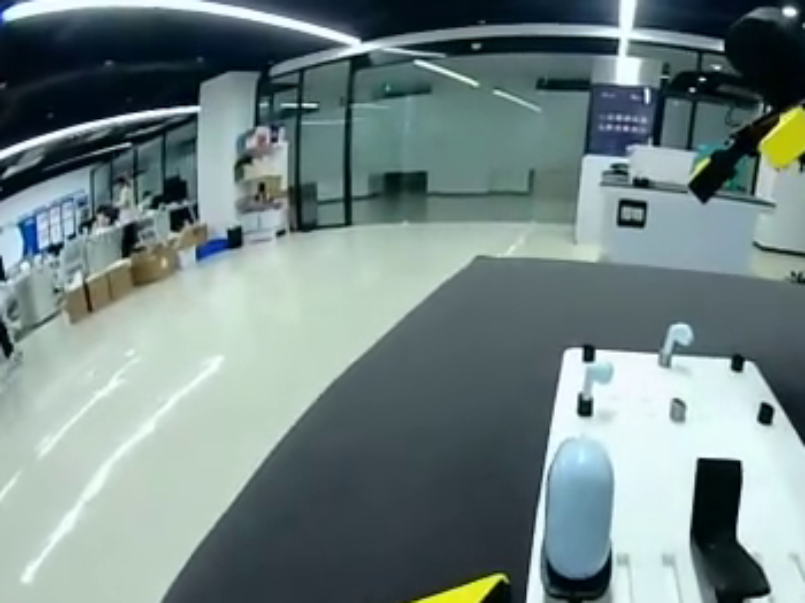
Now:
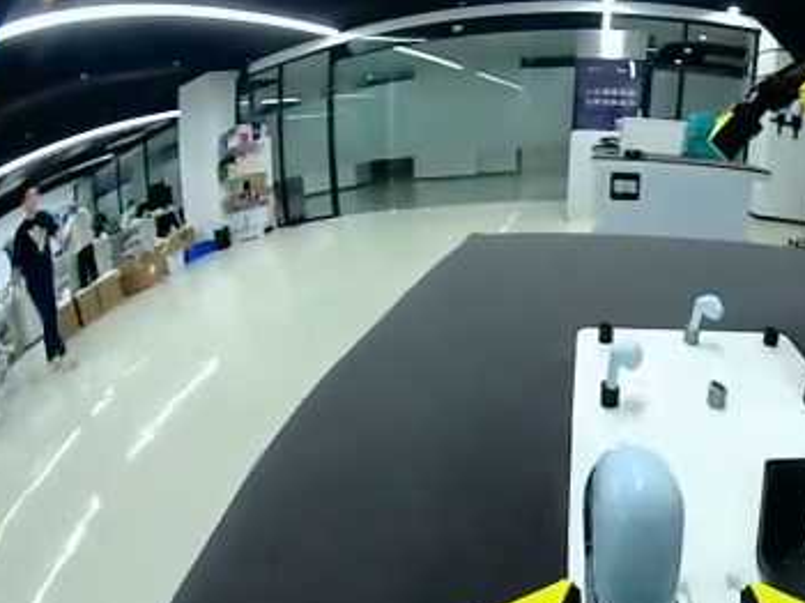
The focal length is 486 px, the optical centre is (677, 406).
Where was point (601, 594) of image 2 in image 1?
[548, 547]
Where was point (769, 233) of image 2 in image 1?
[772, 265]
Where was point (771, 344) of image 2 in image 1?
[737, 369]
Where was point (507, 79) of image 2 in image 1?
[523, 99]
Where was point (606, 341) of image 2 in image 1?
[588, 360]
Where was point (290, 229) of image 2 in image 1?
[302, 234]
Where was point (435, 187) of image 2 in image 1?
[447, 203]
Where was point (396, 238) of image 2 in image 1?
[406, 251]
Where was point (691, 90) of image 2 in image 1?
[702, 120]
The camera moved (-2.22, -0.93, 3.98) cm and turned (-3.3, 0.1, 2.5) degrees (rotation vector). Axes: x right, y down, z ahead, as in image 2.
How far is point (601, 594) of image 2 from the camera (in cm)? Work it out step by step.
In image 1: (548, 547)
Lens distortion: too large to triangulate
Estimated depth ≈ 12.1 cm
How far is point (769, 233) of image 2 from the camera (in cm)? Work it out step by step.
In image 1: (772, 265)
Lens distortion: too large to triangulate
Estimated depth ≈ 395.3 cm
